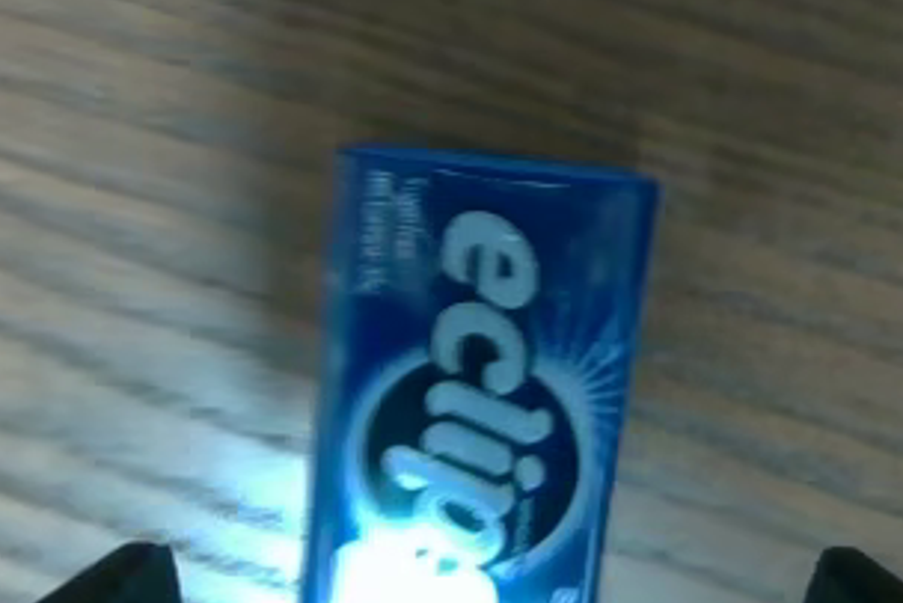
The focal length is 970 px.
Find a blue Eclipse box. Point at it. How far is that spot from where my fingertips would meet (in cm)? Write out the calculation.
Where the fingertips would meet: at (475, 598), depth ~ 9.5 cm
Blue Eclipse box: at (485, 268), depth ~ 11.2 cm
Ahead = object depth - fingertip depth = 11.2 - 9.5 = 1.7 cm
Right of the fingertips ~ 0.1 cm
Down from the fingertips ~ -3.2 cm
Distance = sqrt(ahead**2 + right**2 + down**2) = sqrt(1.7**2 + 0.1**2 + (-3.2)**2) = 3.6 cm
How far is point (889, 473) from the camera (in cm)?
13.9
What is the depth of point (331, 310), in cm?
11.5
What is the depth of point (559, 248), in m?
0.112
